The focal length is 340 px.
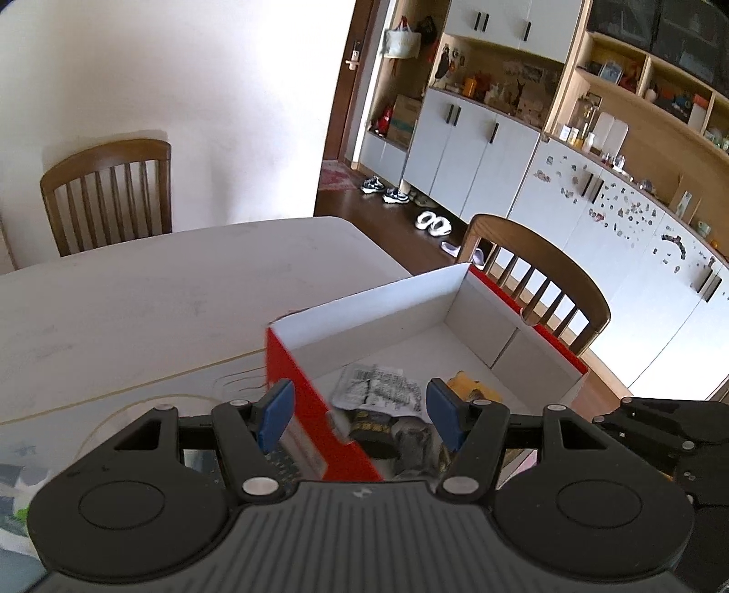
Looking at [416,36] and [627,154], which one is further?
[416,36]

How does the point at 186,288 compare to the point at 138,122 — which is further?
the point at 138,122

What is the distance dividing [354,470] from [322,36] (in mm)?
1272

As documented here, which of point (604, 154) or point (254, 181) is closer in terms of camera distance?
point (254, 181)

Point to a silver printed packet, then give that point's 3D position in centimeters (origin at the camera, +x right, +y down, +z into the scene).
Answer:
[378, 388], at (1.9, 9.1, 35.7)

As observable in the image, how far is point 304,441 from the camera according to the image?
11.08 inches

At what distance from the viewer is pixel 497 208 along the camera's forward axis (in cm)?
198.0

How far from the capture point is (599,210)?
4.670 ft

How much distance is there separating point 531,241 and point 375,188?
2086 mm

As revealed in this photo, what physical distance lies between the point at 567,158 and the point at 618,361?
3.822ft

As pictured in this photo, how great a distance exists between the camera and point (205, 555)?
39 mm

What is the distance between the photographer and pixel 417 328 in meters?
0.449

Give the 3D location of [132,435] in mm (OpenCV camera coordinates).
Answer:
(-63, 36, 73)

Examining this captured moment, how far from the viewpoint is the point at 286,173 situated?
49.66 inches

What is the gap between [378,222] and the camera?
239.1 centimetres

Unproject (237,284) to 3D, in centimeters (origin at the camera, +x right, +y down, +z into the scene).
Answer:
(-17.7, -2.7, 46.5)

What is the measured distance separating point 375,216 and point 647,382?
215.3 cm

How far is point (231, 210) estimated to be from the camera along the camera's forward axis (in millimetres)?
1232
